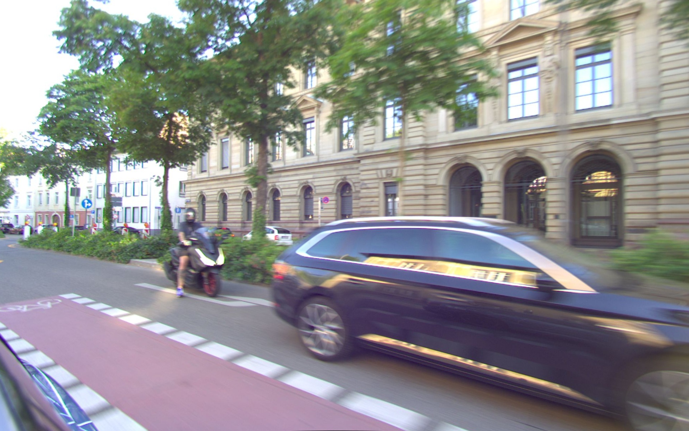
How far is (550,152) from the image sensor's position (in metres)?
16.0

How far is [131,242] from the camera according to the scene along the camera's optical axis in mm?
13340

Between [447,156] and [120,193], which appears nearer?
[447,156]

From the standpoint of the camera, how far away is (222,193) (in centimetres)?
3235

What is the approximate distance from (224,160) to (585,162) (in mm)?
27395

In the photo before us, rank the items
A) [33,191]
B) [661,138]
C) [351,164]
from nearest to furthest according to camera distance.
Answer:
[661,138]
[351,164]
[33,191]

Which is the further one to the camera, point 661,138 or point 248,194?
point 248,194

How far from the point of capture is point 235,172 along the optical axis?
31.4m

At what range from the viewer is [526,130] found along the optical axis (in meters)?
16.3

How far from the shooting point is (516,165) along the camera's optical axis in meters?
19.8

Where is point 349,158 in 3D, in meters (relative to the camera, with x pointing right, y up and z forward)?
(0.68, 3.53, 23.24)

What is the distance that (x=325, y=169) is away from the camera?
82.0 ft

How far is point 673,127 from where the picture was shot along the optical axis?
13364mm

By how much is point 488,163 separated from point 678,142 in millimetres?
6817

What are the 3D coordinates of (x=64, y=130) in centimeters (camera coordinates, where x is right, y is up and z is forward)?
(-1324, 389, 1725)

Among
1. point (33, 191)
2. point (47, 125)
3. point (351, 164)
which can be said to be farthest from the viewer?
point (33, 191)

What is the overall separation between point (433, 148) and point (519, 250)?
679 inches

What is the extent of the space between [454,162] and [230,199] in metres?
20.2

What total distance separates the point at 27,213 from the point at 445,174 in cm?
7278

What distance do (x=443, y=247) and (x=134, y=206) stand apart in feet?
172

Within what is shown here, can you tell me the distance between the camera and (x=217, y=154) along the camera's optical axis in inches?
1301

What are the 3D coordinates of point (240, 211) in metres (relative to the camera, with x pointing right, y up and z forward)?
(-8.49, 0.24, 30.71)

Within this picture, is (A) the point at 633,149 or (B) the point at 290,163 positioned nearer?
(A) the point at 633,149
